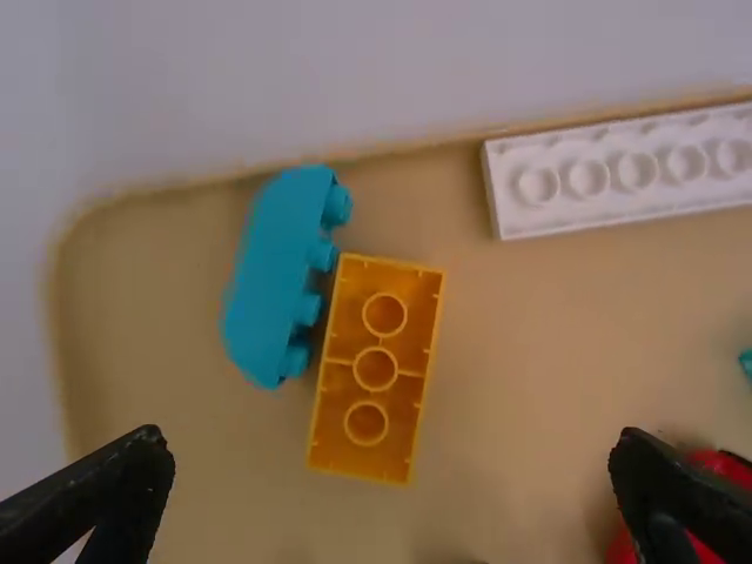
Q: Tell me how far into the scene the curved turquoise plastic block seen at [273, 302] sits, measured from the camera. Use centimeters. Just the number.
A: 12.8
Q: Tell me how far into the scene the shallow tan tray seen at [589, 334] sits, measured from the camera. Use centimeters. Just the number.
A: 15.9
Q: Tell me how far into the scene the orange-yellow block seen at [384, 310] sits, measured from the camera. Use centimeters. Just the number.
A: 13.9
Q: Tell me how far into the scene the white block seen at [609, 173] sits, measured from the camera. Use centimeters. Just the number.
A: 14.6
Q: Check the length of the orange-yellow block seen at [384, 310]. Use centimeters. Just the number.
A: 6.5
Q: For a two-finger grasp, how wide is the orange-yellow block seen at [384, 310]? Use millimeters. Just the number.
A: 32
